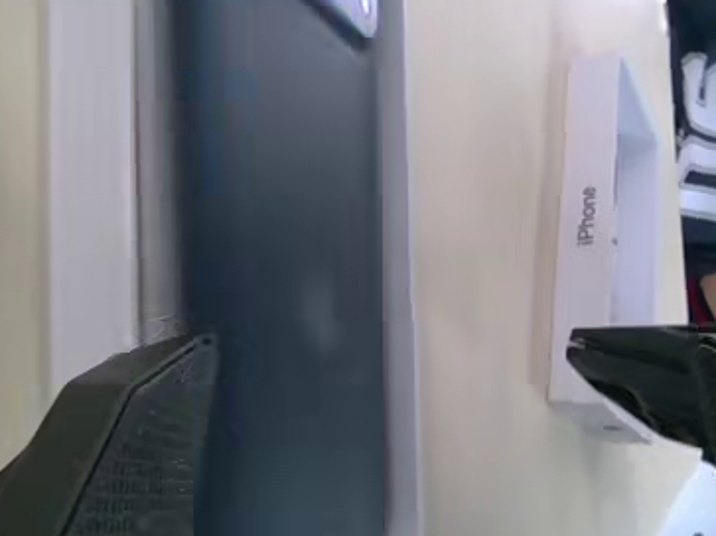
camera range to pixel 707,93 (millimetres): 985
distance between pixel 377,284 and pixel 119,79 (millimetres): 81
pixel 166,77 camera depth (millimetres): 121
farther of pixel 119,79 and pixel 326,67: pixel 326,67
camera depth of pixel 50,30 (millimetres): 130
